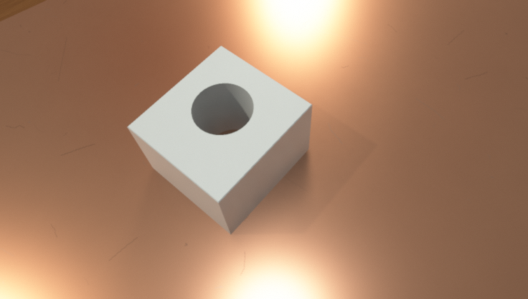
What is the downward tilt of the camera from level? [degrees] 61
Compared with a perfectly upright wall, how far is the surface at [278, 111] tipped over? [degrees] 90
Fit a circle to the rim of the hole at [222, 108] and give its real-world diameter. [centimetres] 3.9
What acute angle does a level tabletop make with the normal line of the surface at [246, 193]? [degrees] 0
